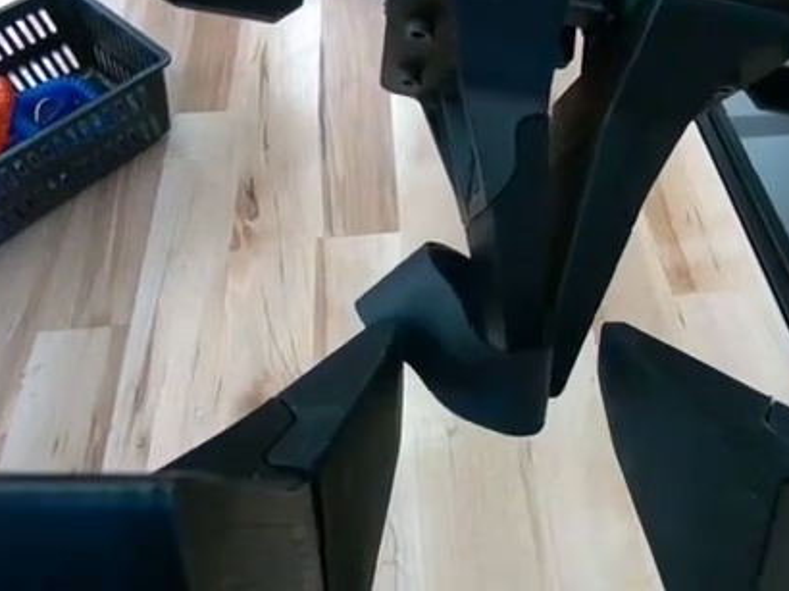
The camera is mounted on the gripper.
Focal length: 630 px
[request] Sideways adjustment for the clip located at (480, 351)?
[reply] Left by 0.4 cm
